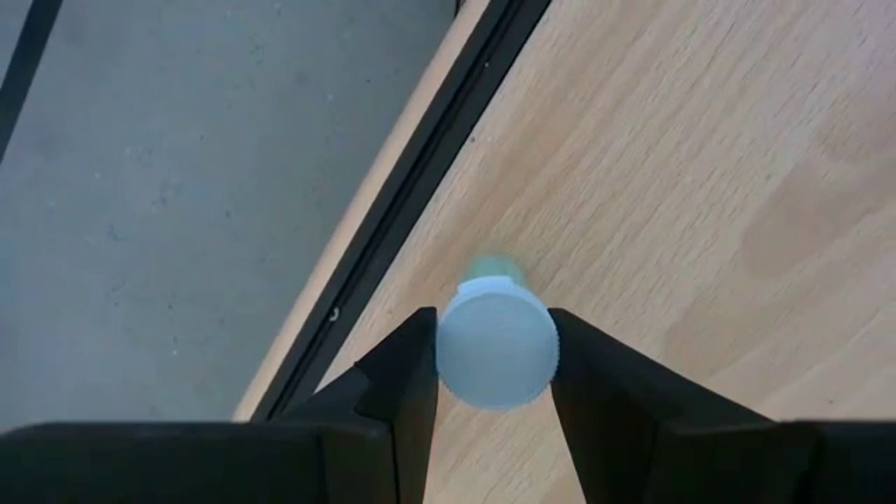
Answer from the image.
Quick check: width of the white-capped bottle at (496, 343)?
It measures about 2.6 cm.
